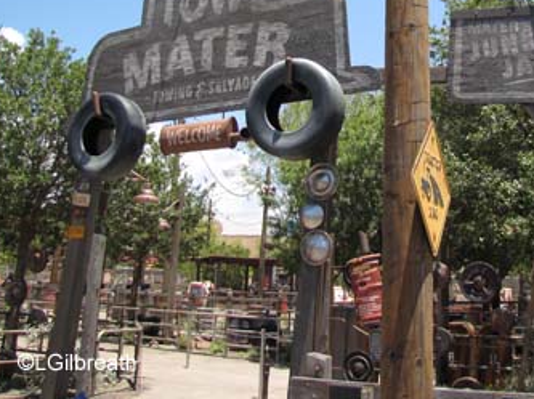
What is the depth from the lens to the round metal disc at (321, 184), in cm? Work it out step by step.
Edges: (321, 164), (321, 199)
Actual size across the view ≈ 30.8 cm
Apparent size = 199 - 164 = 35 px
Focal length ≈ 770 px
Depth = focal length · actual size / apparent size = 770 · 30.8 / 35 = 677.6 cm
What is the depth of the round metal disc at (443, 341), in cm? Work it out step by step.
Edges: (440, 326), (440, 357)
Actual size across the view ≈ 38.9 cm
Apparent size = 357 - 326 = 31 px
Depth = focal length · actual size / apparent size = 770 · 38.9 / 31 = 966.2 cm
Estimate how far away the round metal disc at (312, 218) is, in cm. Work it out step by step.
Edges: (312, 203), (312, 230)
Actual size across the view ≈ 22.8 cm
Apparent size = 230 - 203 = 27 px
Depth = focal length · actual size / apparent size = 770 · 22.8 / 27 = 650.2 cm
